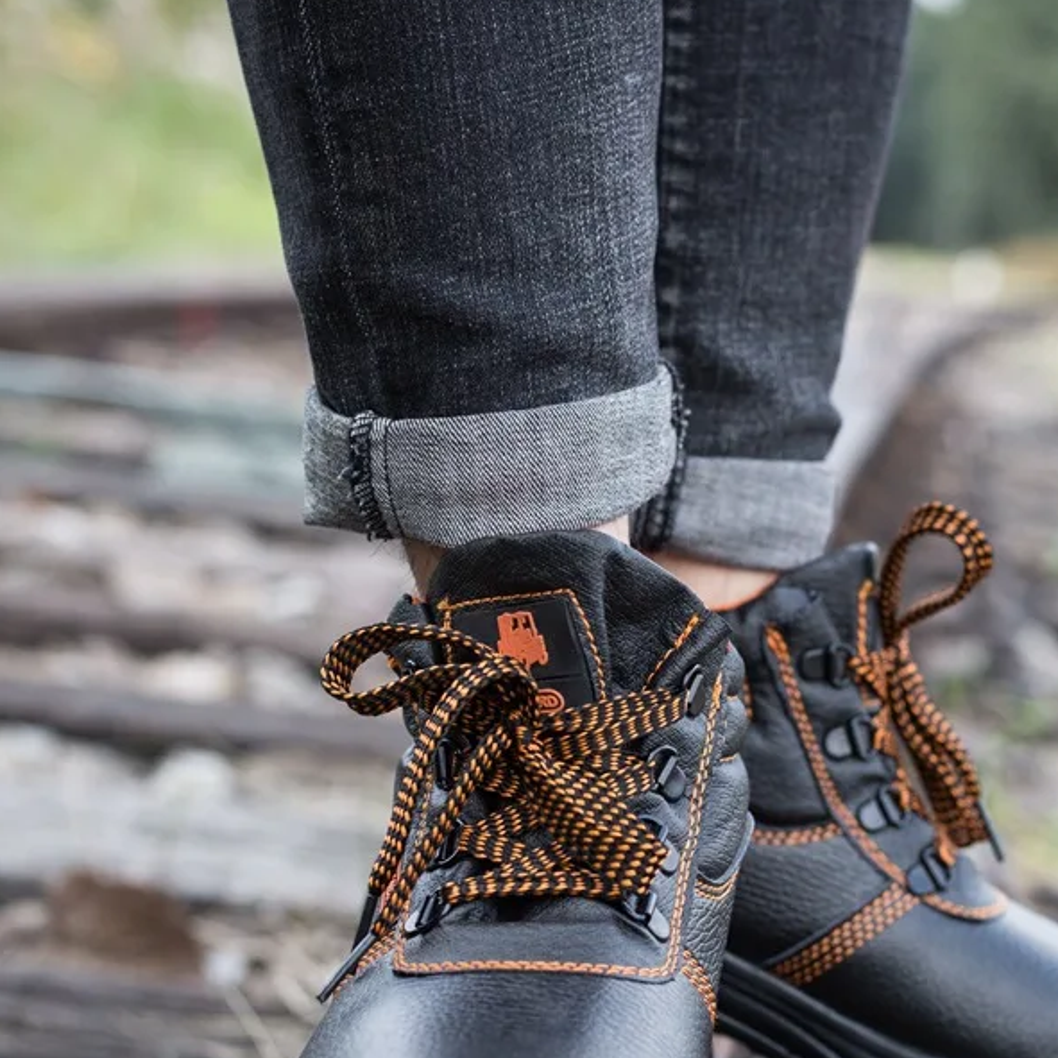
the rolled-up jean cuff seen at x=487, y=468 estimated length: 101 millimeters.
